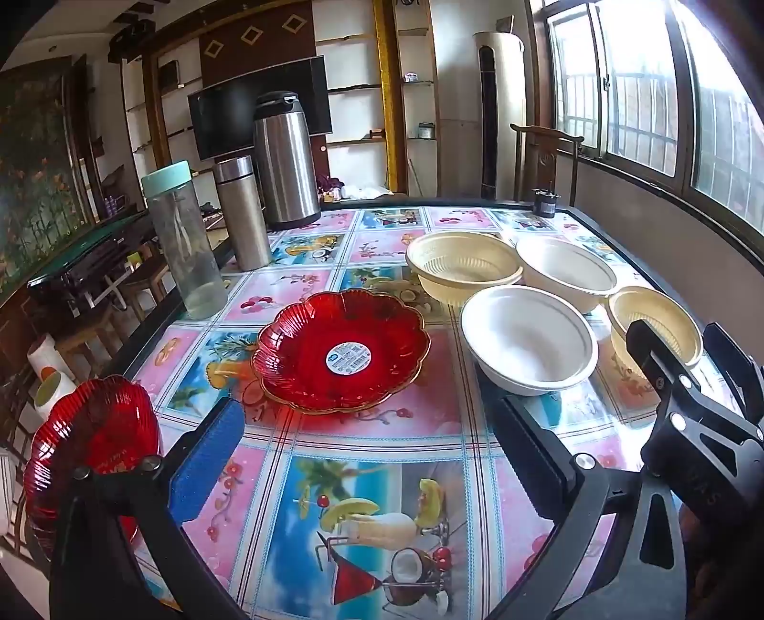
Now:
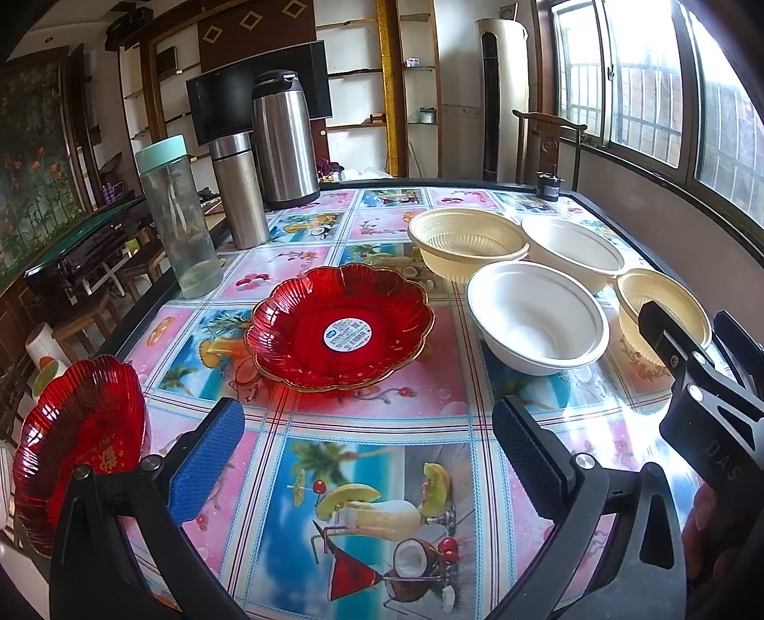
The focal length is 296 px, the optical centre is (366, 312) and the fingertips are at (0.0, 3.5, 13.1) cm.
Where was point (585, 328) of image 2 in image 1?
[575, 349]
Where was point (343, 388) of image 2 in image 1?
[344, 410]
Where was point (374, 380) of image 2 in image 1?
[373, 403]
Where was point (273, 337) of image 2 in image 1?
[278, 360]
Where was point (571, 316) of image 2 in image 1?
[562, 338]
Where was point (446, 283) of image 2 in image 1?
[443, 306]
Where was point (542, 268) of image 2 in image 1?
[534, 292]
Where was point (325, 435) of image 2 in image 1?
[328, 453]
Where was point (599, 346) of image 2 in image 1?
[588, 367]
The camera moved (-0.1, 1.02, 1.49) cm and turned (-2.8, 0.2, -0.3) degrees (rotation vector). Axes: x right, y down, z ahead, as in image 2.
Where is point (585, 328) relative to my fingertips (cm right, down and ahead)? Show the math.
In image 1: (575, 349)
Lens distortion: too large to triangulate
Estimated depth ≈ 20.8 cm
Right of the camera ≈ 19.3 cm
Down from the camera ≈ 1.4 cm
Offset = (right, down, depth) - fingertips = (19.3, 1.4, 20.8) - (0.0, 3.5, 13.1) = (19.3, -2.1, 7.7) cm
Would closing now pinch that exact spot? no
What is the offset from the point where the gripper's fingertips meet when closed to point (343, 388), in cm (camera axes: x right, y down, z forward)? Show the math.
In image 1: (344, 410)
Lens distortion: small
With the camera's turn undone = (344, 410) rotated by (2.8, -0.2, 0.3) degrees = (343, 394)
Disparity in y = 394 - 388 = 6 px, too small to triangulate
Estimated depth ≈ 19.3 cm
Right of the camera ≈ -1.6 cm
Down from the camera ≈ 5.1 cm
Offset = (right, down, depth) - fingertips = (-1.6, 5.1, 19.3) - (0.0, 3.5, 13.1) = (-1.6, 1.6, 6.2) cm
Would closing now pinch that exact spot? no
